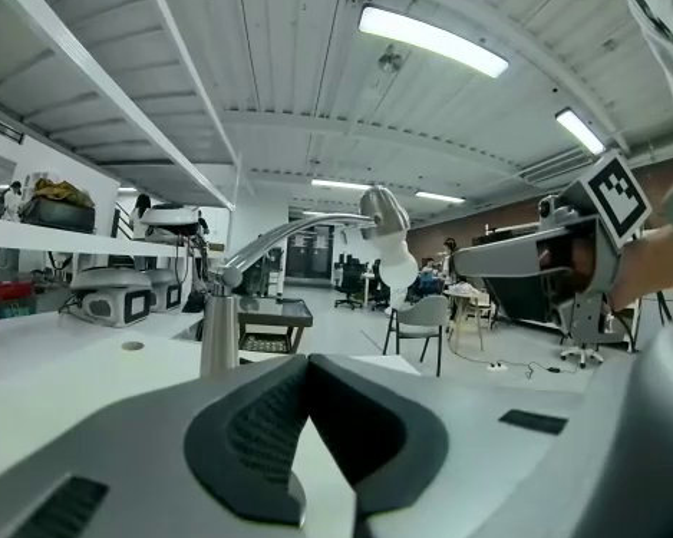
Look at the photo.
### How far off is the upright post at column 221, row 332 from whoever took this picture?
Depth: 0.13 meters.

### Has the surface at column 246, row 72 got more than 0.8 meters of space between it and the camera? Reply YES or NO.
YES.

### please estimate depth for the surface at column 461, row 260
I'd say 0.19 meters.

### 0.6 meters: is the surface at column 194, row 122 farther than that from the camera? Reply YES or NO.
YES.

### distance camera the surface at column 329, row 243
4.74 meters, roughly.

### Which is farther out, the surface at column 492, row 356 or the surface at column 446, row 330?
The surface at column 446, row 330, by depth.

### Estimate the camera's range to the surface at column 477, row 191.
Close to 4.40 meters.

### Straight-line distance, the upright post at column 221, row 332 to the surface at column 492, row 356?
Close to 3.09 meters.

